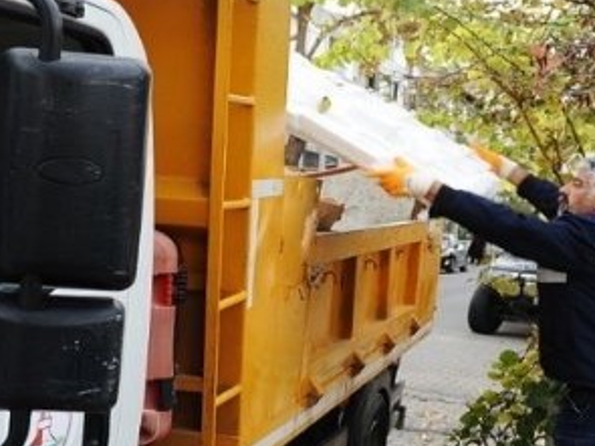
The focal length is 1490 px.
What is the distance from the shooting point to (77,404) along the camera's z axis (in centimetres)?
243

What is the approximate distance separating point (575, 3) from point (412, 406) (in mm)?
7302

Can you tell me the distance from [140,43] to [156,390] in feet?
3.07

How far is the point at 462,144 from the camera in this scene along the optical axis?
6803 mm

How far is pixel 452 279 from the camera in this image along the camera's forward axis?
3304 centimetres

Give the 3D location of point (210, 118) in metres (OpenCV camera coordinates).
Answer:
(-0.24, -0.29, 4.19)

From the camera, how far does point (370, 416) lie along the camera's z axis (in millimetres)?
7433

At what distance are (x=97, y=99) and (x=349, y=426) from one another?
4.91 m

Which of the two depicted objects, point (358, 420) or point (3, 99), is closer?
point (3, 99)

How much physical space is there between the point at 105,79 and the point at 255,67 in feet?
6.32

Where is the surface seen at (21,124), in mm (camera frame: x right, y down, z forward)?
(-435, -155, 2347)

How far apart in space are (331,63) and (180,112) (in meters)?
3.31

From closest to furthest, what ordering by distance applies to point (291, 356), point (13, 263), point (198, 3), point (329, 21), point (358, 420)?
point (13, 263)
point (198, 3)
point (291, 356)
point (358, 420)
point (329, 21)

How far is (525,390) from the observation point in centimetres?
665

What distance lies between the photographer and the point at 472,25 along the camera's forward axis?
21.1 feet

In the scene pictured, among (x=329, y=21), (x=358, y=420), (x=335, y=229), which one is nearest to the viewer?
(x=335, y=229)

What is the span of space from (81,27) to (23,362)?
1.31m

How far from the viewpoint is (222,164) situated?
13.2ft

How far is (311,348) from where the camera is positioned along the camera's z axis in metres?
5.44

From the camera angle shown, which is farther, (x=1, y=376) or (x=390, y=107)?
(x=390, y=107)

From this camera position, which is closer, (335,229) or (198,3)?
(198,3)

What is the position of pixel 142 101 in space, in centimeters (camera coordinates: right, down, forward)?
(-25, -20, 243)

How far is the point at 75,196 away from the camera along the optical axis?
235cm
